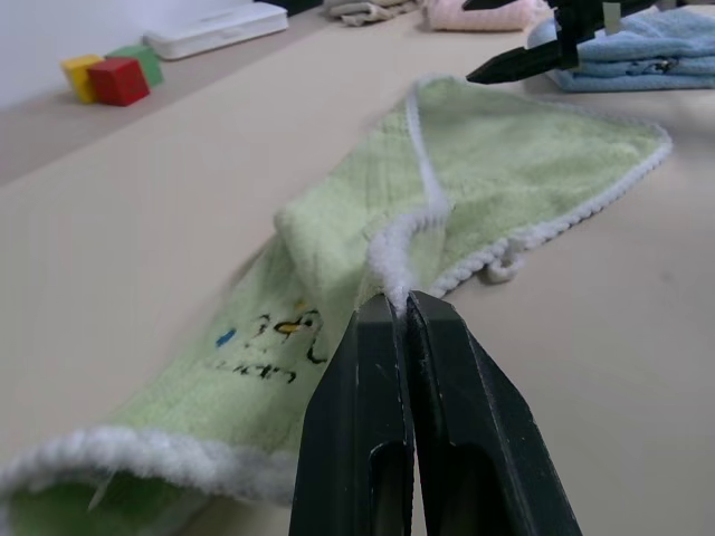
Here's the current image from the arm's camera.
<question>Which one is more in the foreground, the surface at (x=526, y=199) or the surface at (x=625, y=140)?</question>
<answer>The surface at (x=526, y=199)</answer>
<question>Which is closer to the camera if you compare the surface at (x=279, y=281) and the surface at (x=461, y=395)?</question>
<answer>The surface at (x=461, y=395)</answer>
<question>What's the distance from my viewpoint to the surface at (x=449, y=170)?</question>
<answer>301 millimeters</answer>
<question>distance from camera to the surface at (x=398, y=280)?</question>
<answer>98 millimeters</answer>
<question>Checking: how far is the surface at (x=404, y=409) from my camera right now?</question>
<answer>62 millimeters</answer>
